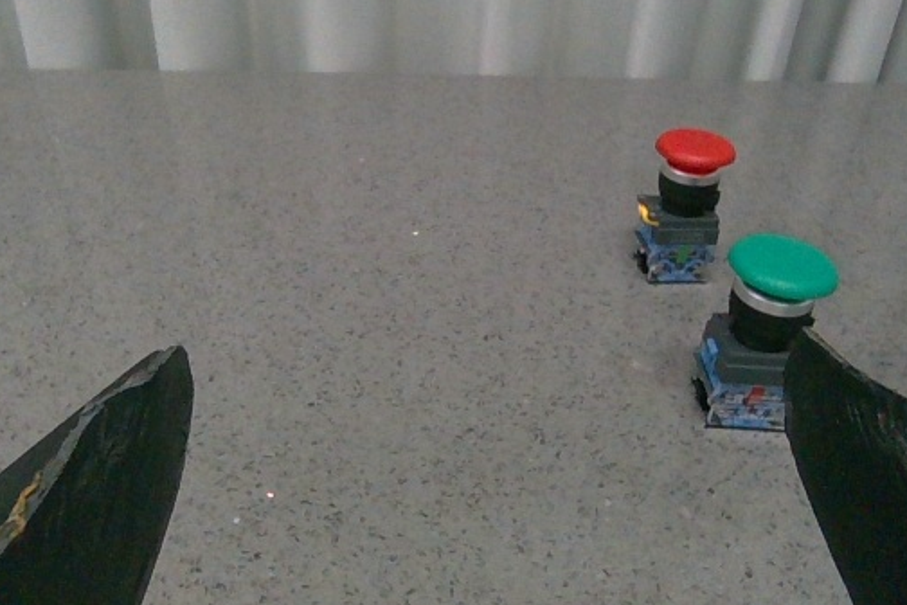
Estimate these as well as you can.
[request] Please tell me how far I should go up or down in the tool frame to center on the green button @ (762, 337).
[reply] Move the gripper 10.9 cm down.
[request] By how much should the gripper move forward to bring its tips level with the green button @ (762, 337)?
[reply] Still 13.6 cm.
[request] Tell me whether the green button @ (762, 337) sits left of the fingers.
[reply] No.
